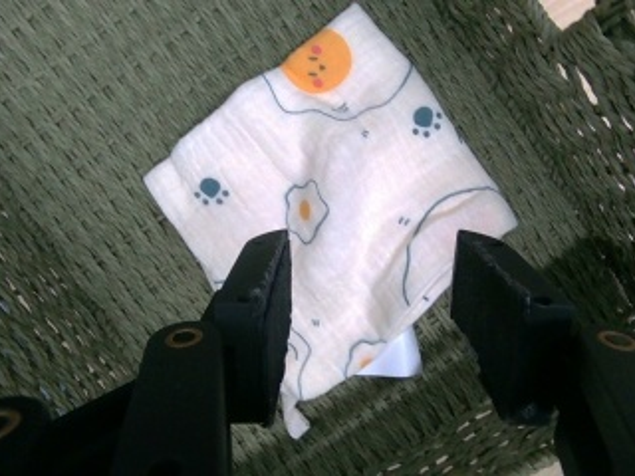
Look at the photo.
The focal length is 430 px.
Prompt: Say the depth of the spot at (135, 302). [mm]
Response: 244 millimeters.

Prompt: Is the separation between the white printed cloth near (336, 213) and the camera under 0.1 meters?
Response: Nope.

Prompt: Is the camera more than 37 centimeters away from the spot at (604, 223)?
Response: Nope.

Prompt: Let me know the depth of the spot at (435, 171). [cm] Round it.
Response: 22 centimeters.

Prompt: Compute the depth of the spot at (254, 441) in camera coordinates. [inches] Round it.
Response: 10 inches.

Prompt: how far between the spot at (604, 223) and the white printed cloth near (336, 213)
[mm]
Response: 133 millimeters.

